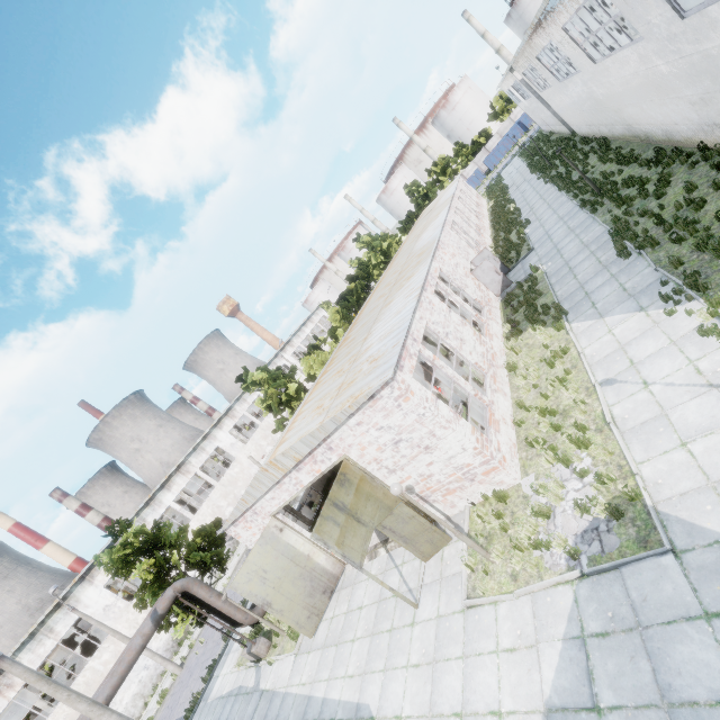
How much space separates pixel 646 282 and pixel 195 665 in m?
32.5

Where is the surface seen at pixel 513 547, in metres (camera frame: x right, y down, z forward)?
(3.70, 4.52, 8.68)

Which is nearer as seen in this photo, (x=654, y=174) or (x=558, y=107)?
(x=654, y=174)

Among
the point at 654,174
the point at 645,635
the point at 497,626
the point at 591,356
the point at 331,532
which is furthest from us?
the point at 654,174

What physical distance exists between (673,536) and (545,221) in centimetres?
2185

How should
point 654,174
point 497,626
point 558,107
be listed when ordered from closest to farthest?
point 497,626 < point 654,174 < point 558,107

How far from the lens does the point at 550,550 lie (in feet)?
26.9

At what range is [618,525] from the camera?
736cm

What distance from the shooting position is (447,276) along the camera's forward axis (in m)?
18.5

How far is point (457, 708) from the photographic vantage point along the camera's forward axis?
7.67 metres

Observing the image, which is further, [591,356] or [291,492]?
[291,492]

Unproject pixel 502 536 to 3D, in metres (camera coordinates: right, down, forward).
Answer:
(3.81, 4.72, 9.65)

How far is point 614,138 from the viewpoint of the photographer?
73.3 ft

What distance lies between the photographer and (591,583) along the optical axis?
708 centimetres

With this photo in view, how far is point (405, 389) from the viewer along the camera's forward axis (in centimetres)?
973

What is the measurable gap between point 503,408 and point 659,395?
15.2ft

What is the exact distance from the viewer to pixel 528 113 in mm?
43125

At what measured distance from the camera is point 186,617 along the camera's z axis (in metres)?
16.7

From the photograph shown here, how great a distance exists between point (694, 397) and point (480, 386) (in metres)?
7.57

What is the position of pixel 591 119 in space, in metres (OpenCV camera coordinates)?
(14.79, -15.37, 23.03)

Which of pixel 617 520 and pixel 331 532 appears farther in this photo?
pixel 331 532

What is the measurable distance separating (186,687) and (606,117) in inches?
1647

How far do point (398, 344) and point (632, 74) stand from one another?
44.7 feet
